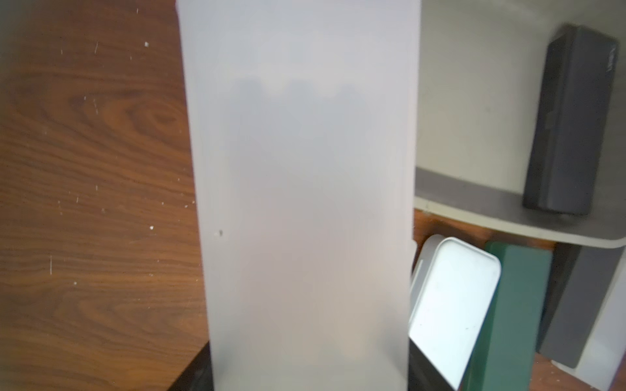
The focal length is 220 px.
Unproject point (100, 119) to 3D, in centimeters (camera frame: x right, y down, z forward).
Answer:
(-19.9, -7.7, 20.5)

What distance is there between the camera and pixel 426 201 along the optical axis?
0.19 m

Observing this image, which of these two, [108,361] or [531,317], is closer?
[108,361]

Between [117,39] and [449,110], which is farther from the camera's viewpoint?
[449,110]

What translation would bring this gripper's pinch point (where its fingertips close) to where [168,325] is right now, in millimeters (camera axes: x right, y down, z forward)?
(-147, 61, 127)

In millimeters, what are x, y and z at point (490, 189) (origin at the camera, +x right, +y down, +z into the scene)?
(221, -21, 273)

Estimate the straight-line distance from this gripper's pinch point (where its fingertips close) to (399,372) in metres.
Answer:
0.04

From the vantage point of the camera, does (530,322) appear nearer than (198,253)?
No

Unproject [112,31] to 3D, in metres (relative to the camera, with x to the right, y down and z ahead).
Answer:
(-0.187, -0.153, 0.204)

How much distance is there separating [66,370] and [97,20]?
0.31 m

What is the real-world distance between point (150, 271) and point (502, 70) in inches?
17.74

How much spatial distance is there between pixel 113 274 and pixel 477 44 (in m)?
0.46

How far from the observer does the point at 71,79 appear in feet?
0.66

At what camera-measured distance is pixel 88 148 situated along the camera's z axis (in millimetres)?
204

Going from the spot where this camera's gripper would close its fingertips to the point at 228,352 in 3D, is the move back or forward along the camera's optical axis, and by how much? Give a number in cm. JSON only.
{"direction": "back", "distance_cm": 3.1}

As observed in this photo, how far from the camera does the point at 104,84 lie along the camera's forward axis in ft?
0.67

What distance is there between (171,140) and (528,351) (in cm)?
47.0

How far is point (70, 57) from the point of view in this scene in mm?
199

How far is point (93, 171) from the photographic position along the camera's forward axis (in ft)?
0.68

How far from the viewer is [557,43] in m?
0.26

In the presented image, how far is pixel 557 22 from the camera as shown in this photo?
10.27 inches

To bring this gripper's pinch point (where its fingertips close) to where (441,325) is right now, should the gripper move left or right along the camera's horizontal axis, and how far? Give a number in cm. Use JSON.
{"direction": "right", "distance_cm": 14.1}

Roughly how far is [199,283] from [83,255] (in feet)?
0.35

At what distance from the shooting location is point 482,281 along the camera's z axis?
0.25 meters

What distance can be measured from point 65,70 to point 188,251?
0.620 ft
